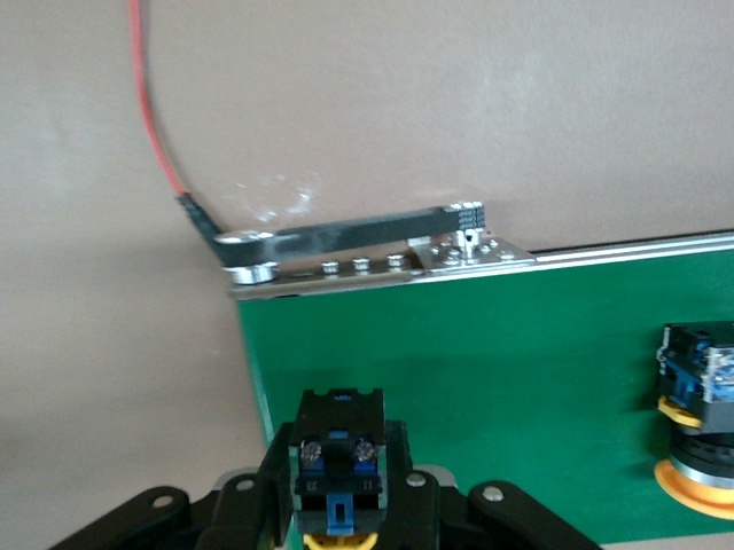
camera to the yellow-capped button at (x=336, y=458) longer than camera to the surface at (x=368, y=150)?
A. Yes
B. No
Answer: B.
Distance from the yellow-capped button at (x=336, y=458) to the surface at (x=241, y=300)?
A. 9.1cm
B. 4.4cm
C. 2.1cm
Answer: A.
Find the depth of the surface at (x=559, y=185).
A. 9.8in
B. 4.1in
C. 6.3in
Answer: A.
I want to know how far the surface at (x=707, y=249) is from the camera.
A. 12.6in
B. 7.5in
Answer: B.
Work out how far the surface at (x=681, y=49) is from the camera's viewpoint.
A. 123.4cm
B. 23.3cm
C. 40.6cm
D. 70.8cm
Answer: B.
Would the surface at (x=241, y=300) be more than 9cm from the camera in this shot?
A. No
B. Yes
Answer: B.
